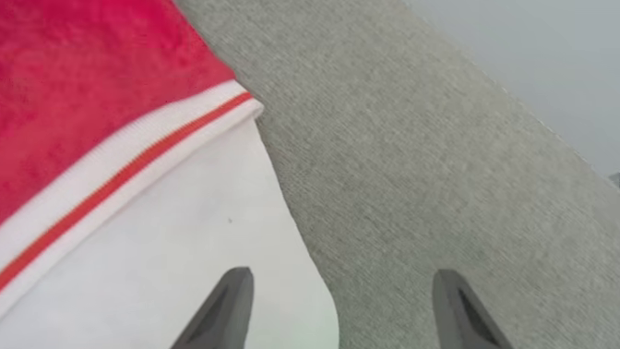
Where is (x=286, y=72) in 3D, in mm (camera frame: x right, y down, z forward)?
(-10, -44, 203)

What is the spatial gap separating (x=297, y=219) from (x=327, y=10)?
4.14 inches

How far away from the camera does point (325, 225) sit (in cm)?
18.6

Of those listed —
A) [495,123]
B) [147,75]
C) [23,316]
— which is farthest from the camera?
[495,123]

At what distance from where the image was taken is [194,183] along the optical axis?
176mm

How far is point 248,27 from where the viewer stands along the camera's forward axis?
205mm

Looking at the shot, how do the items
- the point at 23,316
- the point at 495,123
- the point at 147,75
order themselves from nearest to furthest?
the point at 23,316 < the point at 147,75 < the point at 495,123

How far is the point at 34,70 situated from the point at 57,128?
2.4 cm

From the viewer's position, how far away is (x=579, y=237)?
22.8 centimetres

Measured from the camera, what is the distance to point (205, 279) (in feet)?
0.544

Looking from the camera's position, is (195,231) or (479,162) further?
(479,162)

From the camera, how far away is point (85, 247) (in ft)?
0.522

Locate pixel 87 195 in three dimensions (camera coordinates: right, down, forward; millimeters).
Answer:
(-77, 7, 163)

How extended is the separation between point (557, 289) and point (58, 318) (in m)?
0.213

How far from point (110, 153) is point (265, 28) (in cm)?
8.7

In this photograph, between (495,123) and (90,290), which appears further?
(495,123)

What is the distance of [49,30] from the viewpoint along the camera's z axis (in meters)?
0.179

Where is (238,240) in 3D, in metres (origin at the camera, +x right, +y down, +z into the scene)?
(-0.027, 0.025, 0.173)

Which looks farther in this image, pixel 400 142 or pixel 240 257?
pixel 400 142

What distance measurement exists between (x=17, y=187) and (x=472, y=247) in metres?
0.182

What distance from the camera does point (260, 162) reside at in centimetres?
18.5

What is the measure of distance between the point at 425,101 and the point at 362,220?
0.072m

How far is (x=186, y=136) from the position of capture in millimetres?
177
